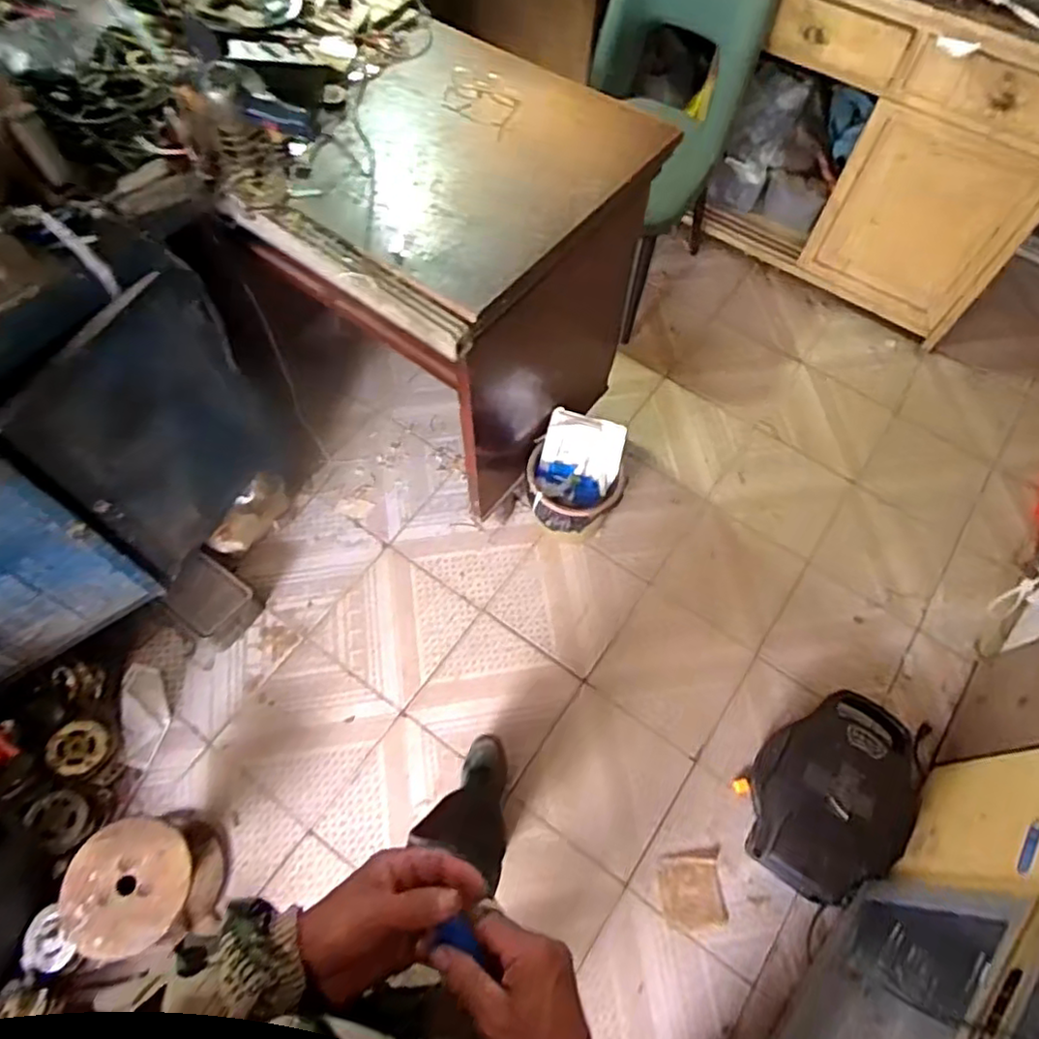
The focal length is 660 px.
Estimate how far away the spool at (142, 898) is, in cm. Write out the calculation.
Opposite edges: (60, 887), (225, 887)
Actual size ≈ 30.3 cm
Size in the image = 225 - 60 = 165 px
Distance from the camera = focal length · actual size / size in the image = 660 · 30.3 / 165 = 121.2 cm
